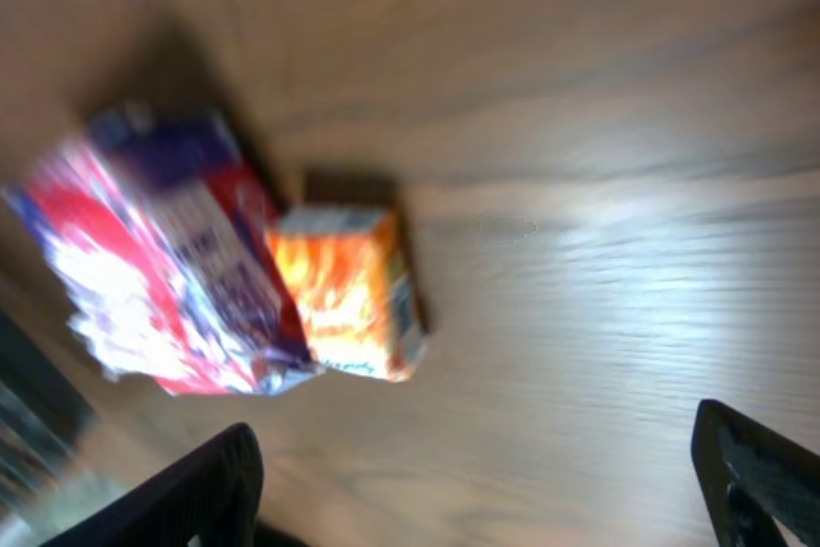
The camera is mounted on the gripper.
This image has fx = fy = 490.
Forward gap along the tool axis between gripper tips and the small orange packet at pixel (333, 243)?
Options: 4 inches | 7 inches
4 inches

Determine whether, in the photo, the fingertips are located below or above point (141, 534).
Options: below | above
above

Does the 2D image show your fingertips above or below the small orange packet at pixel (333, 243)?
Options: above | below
below

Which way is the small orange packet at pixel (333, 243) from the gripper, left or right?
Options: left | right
left

